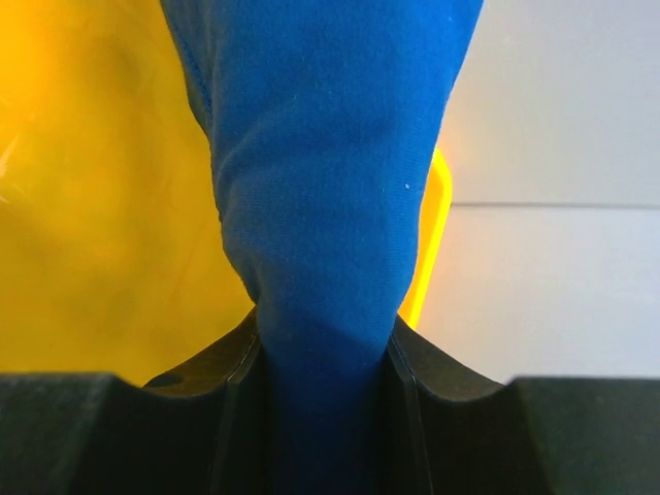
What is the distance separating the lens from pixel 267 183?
0.273 feet

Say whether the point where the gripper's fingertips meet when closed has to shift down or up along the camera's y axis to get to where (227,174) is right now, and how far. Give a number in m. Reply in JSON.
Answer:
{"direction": "up", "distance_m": 0.036}

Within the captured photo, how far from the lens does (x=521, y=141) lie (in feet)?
0.74

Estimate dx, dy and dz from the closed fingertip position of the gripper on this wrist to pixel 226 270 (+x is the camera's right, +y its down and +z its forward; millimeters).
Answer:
(-50, -10, 53)

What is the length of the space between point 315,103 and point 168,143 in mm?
115

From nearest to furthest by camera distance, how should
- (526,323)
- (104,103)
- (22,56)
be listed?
(22,56), (104,103), (526,323)

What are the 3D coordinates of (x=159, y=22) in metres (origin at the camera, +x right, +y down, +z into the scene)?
(-0.069, -0.093, 0.162)

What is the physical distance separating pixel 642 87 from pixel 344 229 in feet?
0.57

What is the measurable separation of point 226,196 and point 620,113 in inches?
7.59

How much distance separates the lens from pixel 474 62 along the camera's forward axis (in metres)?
0.19

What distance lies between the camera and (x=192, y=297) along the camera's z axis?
18.8cm

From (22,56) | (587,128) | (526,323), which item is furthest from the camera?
(526,323)

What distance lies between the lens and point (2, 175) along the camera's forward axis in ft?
0.42

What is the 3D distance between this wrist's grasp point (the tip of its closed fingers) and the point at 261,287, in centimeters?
6.3

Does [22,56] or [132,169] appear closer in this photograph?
[22,56]

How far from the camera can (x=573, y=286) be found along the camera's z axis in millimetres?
236

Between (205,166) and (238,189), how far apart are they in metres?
0.11

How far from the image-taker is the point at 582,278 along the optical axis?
0.773ft

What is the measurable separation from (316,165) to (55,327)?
0.403 feet

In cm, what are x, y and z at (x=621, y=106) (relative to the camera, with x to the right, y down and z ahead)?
(13.4, -6.7, 18.4)

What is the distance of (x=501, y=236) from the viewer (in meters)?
0.27

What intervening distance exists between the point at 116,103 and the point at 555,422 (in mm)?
172

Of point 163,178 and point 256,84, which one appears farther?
point 163,178

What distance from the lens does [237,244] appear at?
0.292 ft

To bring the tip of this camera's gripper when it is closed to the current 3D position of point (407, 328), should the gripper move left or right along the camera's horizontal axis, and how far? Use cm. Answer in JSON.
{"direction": "right", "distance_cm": 2.2}

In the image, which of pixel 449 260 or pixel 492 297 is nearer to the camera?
pixel 492 297

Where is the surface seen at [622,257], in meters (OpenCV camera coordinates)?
(0.168, 0.003, 0.230)
